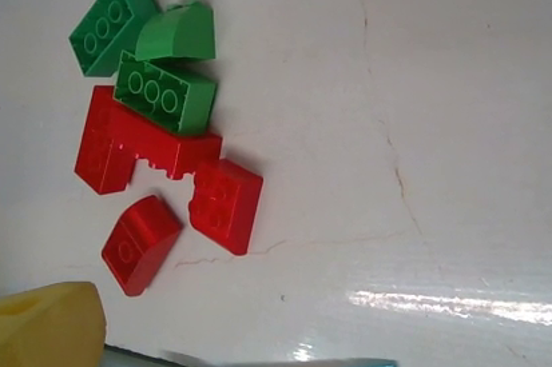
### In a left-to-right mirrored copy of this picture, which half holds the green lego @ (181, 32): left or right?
right

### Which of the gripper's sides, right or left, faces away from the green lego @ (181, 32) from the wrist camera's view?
right

